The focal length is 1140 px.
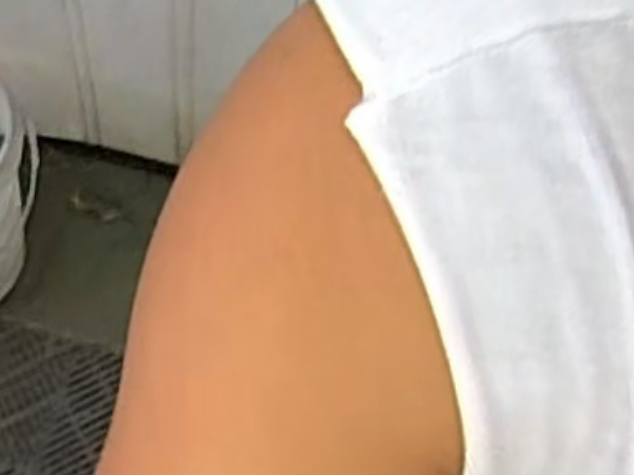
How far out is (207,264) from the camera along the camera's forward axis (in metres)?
0.24

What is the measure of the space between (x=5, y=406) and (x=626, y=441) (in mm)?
1481

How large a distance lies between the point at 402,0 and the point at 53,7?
1333 mm

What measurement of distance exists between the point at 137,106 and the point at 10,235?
27.7 cm

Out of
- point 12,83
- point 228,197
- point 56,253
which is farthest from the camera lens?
point 56,253

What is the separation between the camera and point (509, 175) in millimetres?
221

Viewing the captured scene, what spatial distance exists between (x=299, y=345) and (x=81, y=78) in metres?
1.42

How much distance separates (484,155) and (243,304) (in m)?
0.06

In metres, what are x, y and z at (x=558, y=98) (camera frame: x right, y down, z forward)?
(0.046, -0.027, 0.221)

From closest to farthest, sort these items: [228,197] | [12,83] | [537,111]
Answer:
1. [537,111]
2. [228,197]
3. [12,83]

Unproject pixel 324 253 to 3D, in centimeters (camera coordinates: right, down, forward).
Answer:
(0.1, 0.3, 22.9)

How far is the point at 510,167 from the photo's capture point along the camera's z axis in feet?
0.73

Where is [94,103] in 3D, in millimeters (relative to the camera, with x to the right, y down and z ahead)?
(-324, -197, 1651)

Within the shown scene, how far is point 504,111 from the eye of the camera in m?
0.22

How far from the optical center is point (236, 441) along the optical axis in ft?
0.76

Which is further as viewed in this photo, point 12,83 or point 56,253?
point 56,253

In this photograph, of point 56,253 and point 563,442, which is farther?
point 56,253

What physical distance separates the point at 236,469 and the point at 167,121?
1531 millimetres

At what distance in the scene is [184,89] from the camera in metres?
1.68

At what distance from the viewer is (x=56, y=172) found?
170.2 centimetres

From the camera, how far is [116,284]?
171.2cm

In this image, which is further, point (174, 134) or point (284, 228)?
point (174, 134)

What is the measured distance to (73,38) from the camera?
151.1 cm
